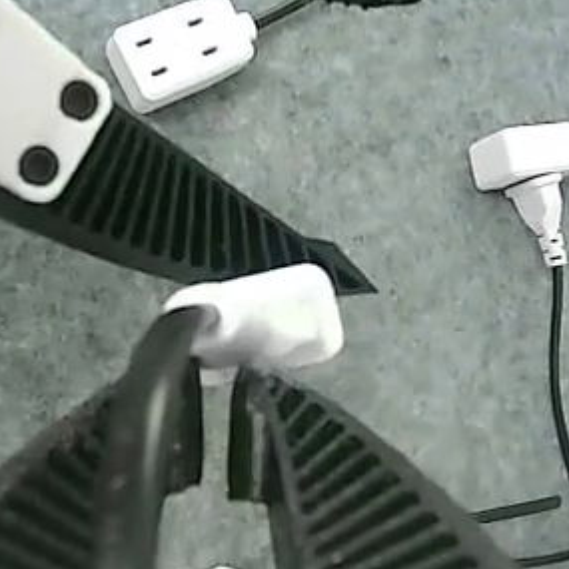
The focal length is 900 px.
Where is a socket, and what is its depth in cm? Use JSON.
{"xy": [182, 48], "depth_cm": 32.8}
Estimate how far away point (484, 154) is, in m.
0.379
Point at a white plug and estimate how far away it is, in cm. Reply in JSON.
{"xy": [266, 320], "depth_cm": 11.9}
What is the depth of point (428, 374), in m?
0.363
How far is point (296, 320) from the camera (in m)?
0.120
